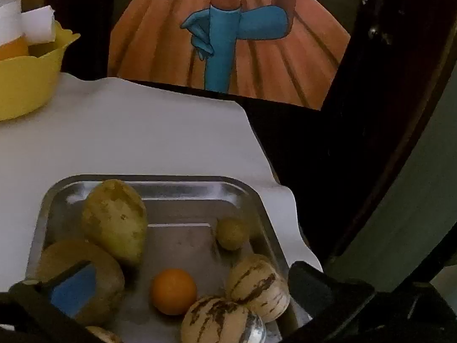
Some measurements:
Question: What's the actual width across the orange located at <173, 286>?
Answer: ~32 mm

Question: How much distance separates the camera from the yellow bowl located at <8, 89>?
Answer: ~304 mm

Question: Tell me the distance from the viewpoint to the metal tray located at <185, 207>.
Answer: ~295 mm

